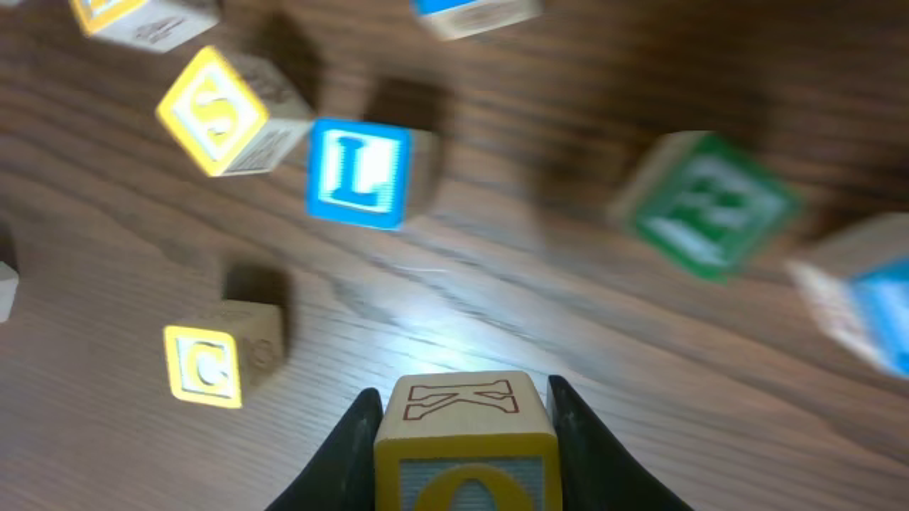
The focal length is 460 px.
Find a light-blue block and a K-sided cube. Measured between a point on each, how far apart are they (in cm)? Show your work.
Light-blue block: at (358, 149), depth: about 13.5 cm
K-sided cube: at (705, 205), depth: about 11.7 cm
Difference in the image plane: about 9.4 cm
Depth difference = 13.5 - 11.7 = 1.8 cm
Straight-line distance = sqrt(difference in the image plane^2 + depth difference^2) = sqrt(9.4^2 + 1.8^2) = 9.6 cm
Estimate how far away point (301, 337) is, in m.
0.190
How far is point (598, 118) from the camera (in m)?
0.146
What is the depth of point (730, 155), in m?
0.115
